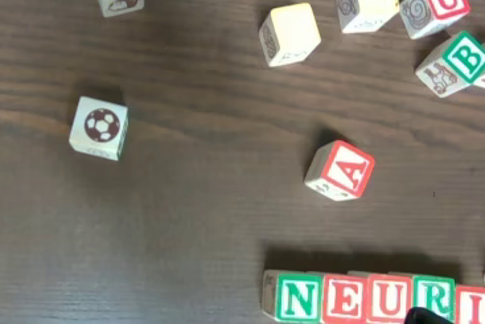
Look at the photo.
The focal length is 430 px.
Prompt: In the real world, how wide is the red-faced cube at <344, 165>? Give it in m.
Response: 0.038

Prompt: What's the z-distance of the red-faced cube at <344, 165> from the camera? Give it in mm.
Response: 279

